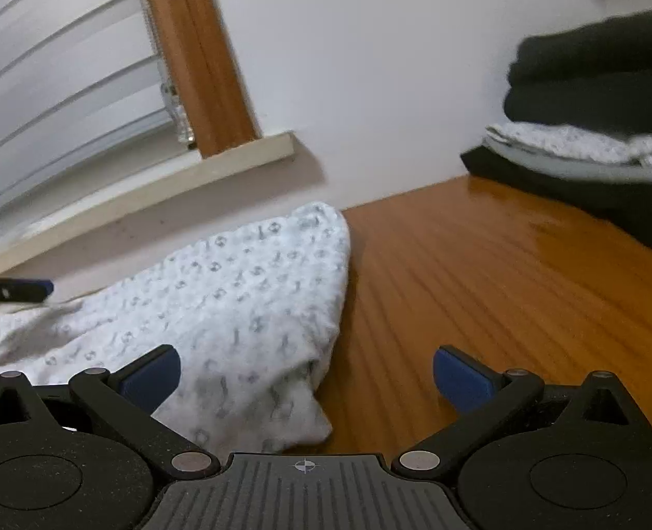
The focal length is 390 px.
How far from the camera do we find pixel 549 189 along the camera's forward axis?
0.301 metres

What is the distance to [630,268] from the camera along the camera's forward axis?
0.563 ft

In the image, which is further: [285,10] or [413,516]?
[285,10]

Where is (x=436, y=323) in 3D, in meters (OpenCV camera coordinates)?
(0.059, 0.031, 0.199)

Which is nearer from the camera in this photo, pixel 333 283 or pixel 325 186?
pixel 333 283

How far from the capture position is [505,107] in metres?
0.419

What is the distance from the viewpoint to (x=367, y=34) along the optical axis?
1.380 feet

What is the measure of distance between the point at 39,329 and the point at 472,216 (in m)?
0.448

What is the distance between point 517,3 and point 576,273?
1.349 ft

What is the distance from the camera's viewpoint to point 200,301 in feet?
0.915

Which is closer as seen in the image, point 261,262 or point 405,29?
point 261,262

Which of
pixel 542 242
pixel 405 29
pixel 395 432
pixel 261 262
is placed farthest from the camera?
pixel 405 29

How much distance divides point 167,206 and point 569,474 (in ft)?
1.754

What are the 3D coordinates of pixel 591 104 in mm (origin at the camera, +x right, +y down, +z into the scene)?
(233, -138, 257)

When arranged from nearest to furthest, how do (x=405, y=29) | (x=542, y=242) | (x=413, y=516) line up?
(x=413, y=516)
(x=542, y=242)
(x=405, y=29)

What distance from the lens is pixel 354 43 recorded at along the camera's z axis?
427 mm

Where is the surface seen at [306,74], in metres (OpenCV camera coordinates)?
(-0.022, -0.239, 0.444)

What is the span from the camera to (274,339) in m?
0.189

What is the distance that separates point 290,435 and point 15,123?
2.190 ft

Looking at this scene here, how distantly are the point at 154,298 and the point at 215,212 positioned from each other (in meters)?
0.222

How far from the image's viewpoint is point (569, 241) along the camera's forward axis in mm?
223

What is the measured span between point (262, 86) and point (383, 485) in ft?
1.583

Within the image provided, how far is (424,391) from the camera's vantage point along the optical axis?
157 millimetres
